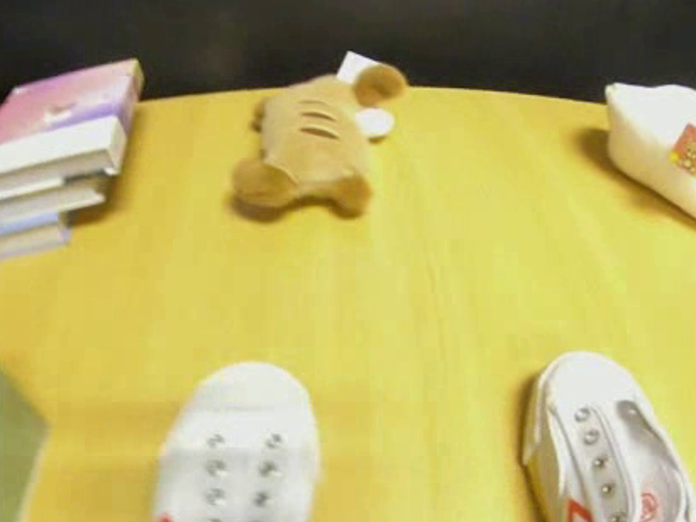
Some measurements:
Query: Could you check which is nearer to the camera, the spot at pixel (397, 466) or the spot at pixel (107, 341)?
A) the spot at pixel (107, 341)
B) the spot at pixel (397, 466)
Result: B
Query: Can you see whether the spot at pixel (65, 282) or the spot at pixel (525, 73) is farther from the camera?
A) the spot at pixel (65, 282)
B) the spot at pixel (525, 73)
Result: B
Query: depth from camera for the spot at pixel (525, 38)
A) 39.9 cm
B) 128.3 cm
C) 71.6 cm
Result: C
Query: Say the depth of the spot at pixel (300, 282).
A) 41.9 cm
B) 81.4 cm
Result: A
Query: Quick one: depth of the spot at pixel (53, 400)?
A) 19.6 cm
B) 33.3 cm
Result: B
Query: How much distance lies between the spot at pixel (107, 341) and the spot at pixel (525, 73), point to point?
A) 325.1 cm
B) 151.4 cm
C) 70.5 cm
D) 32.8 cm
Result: C
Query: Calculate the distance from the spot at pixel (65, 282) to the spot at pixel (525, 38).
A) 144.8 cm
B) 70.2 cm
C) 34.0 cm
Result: B
